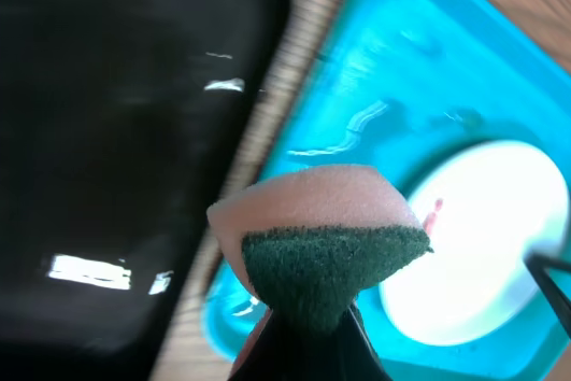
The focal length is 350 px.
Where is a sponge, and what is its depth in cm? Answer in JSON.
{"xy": [312, 266], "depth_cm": 7.0}
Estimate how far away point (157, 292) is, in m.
0.235
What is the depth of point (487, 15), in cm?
23.1
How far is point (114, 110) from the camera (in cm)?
19.2
